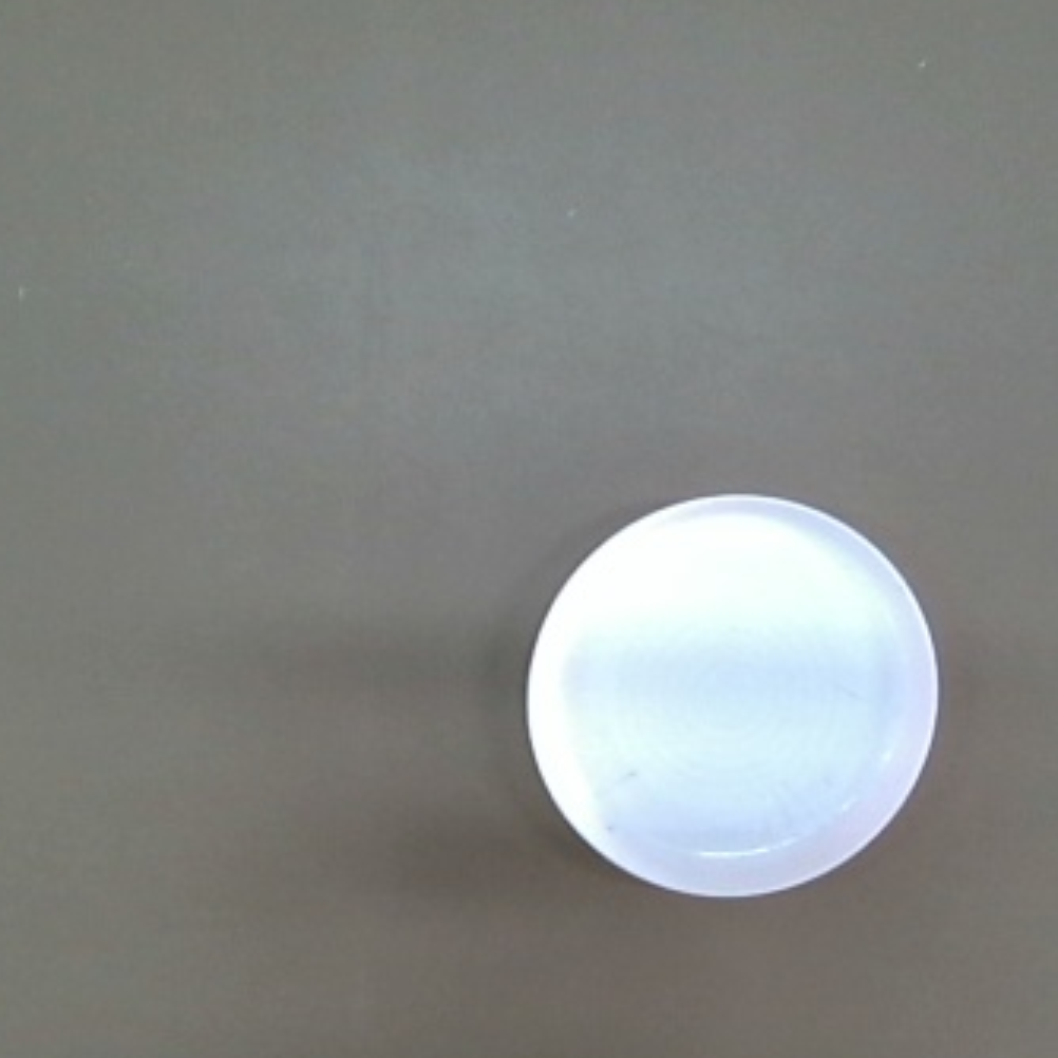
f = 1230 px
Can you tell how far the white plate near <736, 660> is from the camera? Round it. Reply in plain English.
Estimated at 56 cm.
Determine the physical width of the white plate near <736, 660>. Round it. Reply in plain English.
It's about 18 cm across.
